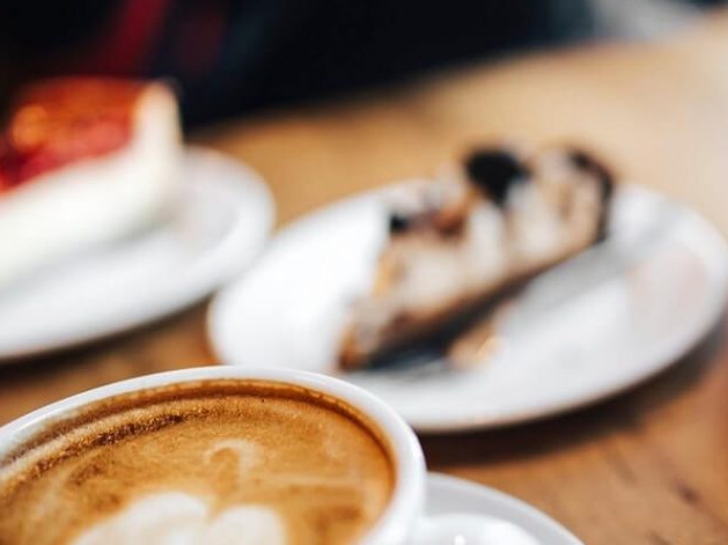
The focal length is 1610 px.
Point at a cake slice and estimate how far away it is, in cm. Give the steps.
Location: (475, 241)
Edge pixels: (343, 340), (598, 161)
Apparent span = sqrt((598 - 343)^2 + (340 - 161)^2) = 312 px
Physical span ≈ 9.4 cm
Depth = focal length * physical span / apparent span = 1610 * 9.4 / 312 = 48.5 cm
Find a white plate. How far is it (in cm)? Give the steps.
Location: (542, 329)
Edge pixels: (210, 321), (723, 306)
Apparent span = sqrt((723 - 210)^2 + (321 - 306)^2) = 513 px
Physical span ≈ 15.3 cm
Depth = focal length * physical span / apparent span = 1610 * 15.3 / 513 = 48.0 cm
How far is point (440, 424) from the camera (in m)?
0.412
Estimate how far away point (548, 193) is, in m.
0.500
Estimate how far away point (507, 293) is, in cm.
48.2
